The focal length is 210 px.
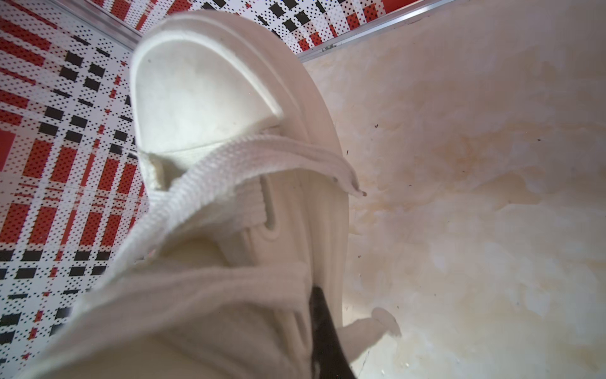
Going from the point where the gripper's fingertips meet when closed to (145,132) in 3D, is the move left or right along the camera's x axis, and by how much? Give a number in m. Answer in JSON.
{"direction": "left", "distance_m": 0.071}

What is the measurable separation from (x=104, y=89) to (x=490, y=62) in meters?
0.681

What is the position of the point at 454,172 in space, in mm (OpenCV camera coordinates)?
(145, -13, 206)

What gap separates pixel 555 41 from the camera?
0.181m

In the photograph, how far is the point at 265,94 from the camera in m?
0.073

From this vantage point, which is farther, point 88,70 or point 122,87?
point 122,87

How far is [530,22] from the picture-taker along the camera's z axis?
0.195 metres

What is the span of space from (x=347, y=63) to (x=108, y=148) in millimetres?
539

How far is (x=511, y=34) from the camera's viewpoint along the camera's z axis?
0.202 m

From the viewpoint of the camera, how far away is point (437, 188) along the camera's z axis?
0.697 feet

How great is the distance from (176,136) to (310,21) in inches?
15.78

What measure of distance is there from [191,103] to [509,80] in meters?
0.266

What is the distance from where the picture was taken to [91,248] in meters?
0.464

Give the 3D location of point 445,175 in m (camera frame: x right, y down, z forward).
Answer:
(0.139, -0.010, 0.211)

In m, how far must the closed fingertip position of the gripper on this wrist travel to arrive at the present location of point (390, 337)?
0.168

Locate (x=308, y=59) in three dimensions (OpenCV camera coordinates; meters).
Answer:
(0.006, -0.216, 0.387)

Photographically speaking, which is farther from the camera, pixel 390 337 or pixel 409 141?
pixel 409 141

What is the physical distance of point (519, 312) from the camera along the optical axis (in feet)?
0.526

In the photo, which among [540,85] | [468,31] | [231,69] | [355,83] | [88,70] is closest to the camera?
[231,69]

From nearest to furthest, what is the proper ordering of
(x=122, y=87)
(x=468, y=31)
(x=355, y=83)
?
(x=468, y=31)
(x=355, y=83)
(x=122, y=87)

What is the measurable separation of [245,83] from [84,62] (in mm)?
610

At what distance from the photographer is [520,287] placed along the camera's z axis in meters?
0.163

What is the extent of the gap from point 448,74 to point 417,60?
4.3 cm

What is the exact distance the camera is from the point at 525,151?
0.178m

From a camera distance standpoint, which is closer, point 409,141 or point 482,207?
point 482,207

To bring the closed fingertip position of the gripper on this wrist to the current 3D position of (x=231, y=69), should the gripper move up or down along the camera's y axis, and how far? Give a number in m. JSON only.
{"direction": "up", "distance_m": 0.087}

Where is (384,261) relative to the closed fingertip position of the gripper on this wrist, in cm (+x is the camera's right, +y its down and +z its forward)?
(8.5, 2.5, 13.4)
